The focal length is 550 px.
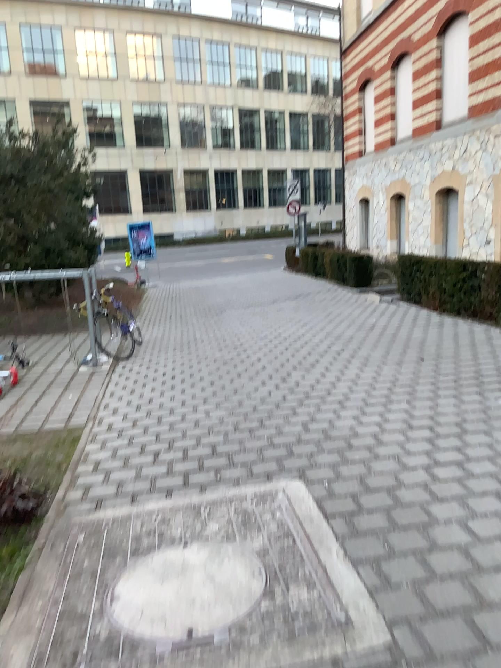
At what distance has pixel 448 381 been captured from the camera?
4.70m

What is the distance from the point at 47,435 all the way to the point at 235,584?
95.0 inches

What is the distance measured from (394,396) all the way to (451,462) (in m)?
1.23

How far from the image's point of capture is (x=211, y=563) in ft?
8.03

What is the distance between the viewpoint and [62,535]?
282cm

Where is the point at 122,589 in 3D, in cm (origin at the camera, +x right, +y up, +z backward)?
(-53, -110, -232)

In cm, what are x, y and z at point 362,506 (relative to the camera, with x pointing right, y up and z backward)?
(58, -92, -285)

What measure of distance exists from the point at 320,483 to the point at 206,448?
3.13 feet

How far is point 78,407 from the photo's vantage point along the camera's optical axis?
487 centimetres

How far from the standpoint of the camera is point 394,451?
3486 mm

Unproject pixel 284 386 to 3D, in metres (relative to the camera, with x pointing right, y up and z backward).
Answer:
(0.32, -0.54, -4.98)

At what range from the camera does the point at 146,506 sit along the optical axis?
3.05m

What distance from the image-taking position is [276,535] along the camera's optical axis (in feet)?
8.63

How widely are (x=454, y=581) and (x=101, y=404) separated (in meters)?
3.49

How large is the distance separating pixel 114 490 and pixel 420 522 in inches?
68.4

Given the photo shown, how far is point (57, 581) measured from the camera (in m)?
2.41

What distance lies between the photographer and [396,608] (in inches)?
81.6
